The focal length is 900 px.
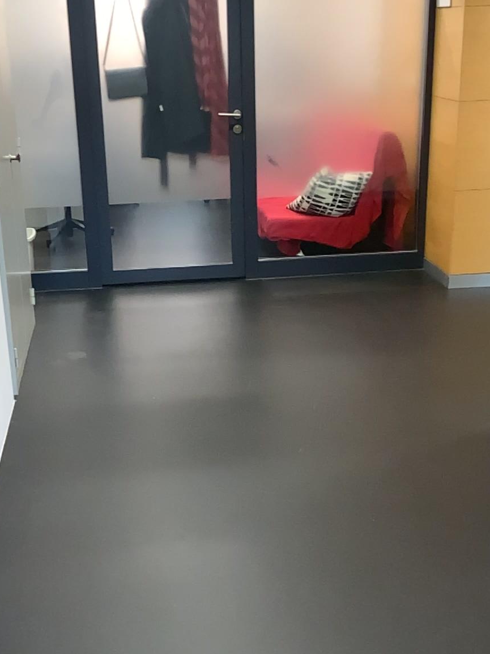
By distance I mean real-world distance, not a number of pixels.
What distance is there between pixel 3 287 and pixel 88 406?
61 cm

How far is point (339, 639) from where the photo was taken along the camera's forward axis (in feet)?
7.72

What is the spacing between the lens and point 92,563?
8.87 ft

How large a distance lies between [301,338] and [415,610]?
2.20 meters

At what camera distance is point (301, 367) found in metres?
4.17

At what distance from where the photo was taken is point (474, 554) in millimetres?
2702

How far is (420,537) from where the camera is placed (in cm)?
280

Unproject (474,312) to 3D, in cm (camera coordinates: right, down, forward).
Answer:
(122, -8, 480)

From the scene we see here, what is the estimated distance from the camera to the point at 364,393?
388cm

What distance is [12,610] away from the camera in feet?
8.17

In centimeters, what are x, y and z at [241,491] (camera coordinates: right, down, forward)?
(-1, 56, 311)

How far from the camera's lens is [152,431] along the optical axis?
11.7ft

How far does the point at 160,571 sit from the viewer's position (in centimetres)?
266

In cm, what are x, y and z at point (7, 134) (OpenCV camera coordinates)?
(-106, -86, 399)
